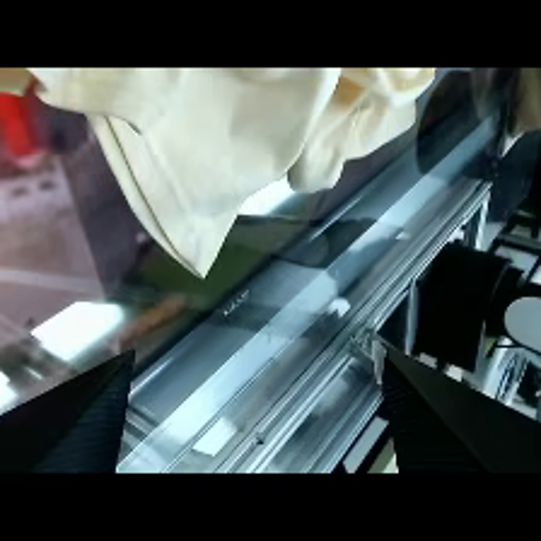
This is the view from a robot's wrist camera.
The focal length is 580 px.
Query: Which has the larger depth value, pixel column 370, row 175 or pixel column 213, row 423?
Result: pixel column 370, row 175
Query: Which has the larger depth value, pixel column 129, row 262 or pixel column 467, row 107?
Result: pixel column 467, row 107
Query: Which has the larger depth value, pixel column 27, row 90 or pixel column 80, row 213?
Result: pixel column 80, row 213
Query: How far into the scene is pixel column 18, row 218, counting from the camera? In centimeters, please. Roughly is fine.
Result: 25 centimeters
